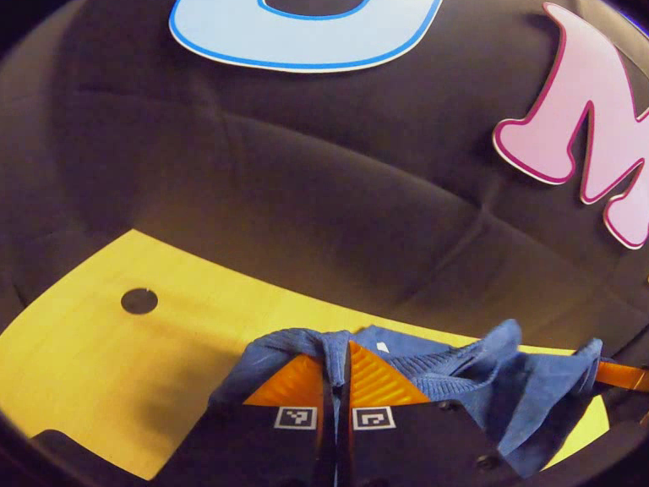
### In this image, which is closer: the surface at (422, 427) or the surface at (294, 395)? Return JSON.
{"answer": "surface at (422, 427)"}

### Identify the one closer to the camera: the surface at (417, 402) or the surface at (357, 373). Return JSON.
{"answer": "surface at (417, 402)"}

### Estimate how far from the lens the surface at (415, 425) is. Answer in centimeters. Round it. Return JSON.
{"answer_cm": 6}

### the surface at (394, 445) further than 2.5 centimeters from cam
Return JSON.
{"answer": true}

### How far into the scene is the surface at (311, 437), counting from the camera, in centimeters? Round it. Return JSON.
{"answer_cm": 6}

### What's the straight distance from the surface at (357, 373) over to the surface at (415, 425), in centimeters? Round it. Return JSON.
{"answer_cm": 4}

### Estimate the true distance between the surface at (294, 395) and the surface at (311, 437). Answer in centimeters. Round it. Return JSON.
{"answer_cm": 3}

